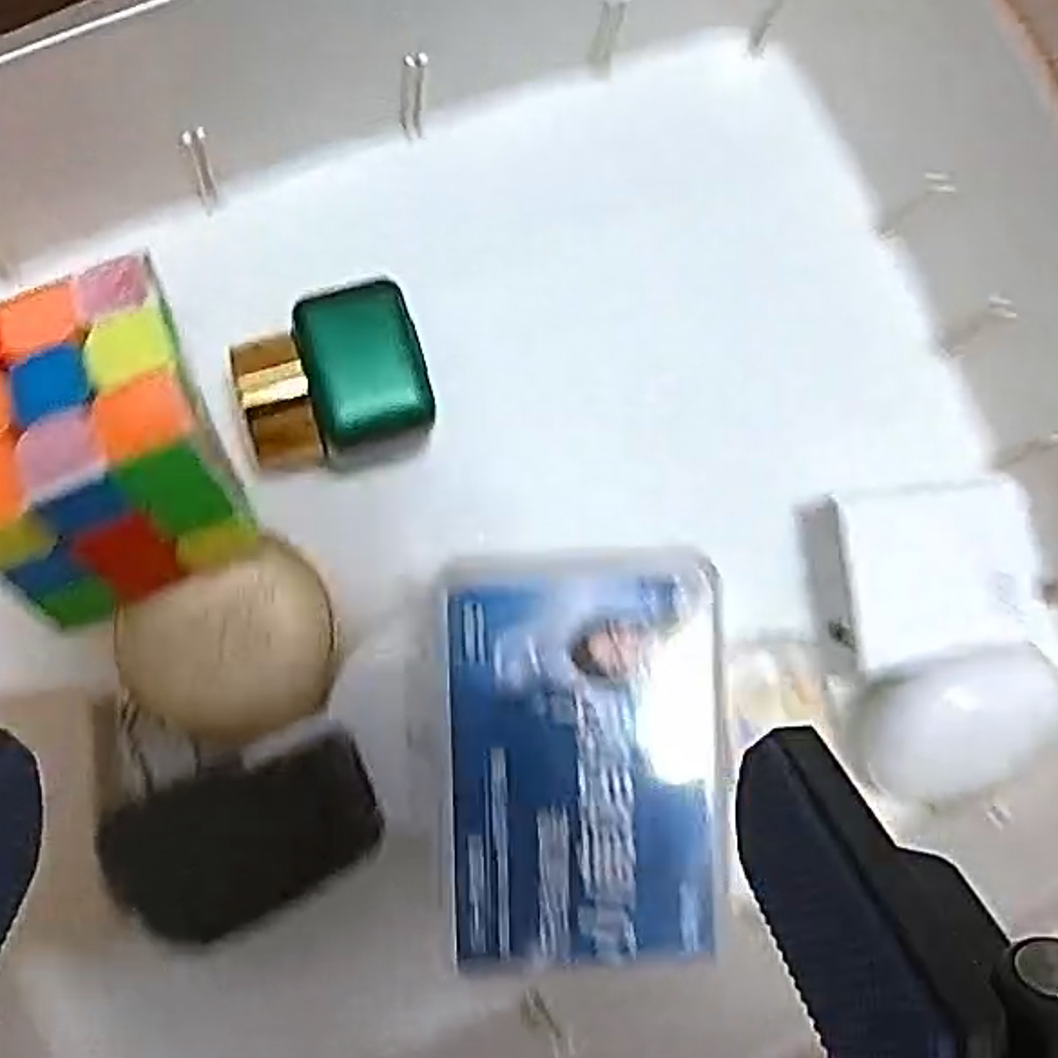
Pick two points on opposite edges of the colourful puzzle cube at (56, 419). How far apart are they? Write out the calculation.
Real size ≈ 7.0 cm
Endpoints: (6, 298), (134, 604)
Apparent size = √((134 - 6)² + (604 - 298)²) = 332 px
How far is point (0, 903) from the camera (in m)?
0.100
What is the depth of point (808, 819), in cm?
9.4
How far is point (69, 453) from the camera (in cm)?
19.9
